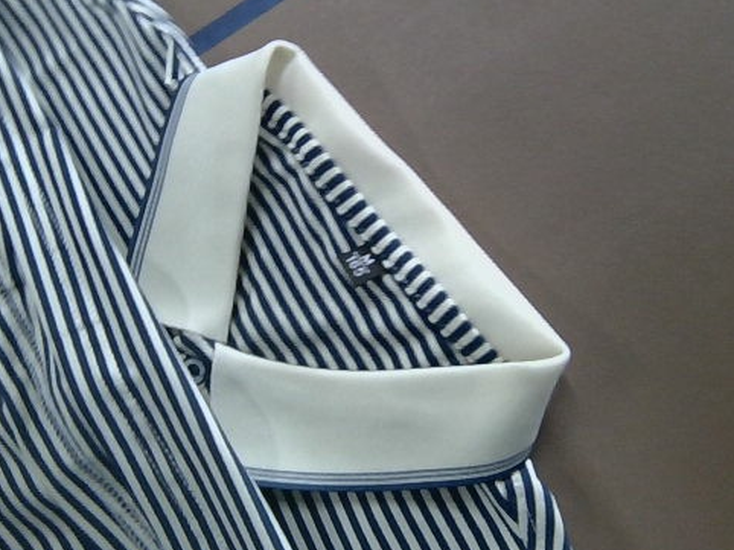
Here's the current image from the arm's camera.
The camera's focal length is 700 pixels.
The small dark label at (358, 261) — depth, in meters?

About 0.263 m.

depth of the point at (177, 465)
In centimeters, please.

About 25.6 cm.

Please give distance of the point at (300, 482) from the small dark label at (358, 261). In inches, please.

About 3.3 in.

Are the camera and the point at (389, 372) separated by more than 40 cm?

Nope.

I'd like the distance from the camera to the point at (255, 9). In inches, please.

About 11.5 in.

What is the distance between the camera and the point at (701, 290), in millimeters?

About 252 mm.

